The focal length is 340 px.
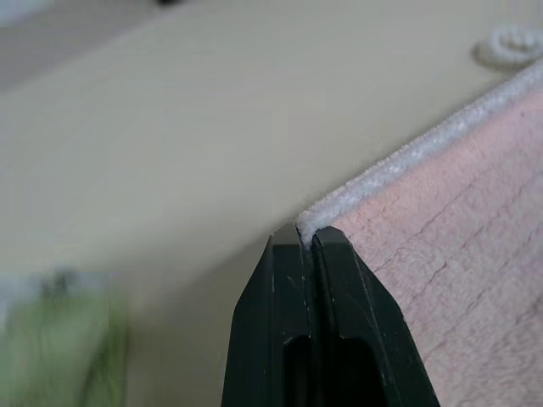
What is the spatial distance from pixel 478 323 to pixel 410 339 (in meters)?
0.045

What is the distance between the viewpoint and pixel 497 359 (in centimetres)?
8.6

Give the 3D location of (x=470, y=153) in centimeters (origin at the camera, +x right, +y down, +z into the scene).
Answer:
(7.2, -1.8, 12.1)

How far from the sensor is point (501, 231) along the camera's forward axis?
107mm

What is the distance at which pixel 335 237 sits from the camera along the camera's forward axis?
0.082m

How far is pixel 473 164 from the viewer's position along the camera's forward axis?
0.119m

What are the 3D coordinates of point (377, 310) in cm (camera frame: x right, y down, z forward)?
(2.0, 2.0, 6.4)

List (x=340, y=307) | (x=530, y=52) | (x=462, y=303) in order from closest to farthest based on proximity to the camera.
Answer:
(x=340, y=307) → (x=462, y=303) → (x=530, y=52)

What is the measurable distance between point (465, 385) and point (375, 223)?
0.048 m

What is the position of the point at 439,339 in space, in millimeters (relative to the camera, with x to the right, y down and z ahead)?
(45, 36, 89)

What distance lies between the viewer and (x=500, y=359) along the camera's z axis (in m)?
0.086

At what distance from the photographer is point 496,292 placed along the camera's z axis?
9.6cm

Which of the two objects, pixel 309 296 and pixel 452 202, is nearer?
pixel 309 296

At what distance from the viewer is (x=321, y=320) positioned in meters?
0.065

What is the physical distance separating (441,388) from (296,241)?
2.04 inches

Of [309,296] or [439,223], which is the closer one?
[309,296]

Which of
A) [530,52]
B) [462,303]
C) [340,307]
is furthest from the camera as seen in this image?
[530,52]

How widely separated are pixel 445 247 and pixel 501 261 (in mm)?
17

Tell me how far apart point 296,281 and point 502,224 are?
3.20 inches

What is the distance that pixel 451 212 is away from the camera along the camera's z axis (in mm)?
110

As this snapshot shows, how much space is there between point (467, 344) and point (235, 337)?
66 mm

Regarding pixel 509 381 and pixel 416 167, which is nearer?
pixel 509 381

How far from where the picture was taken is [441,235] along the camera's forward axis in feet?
0.348
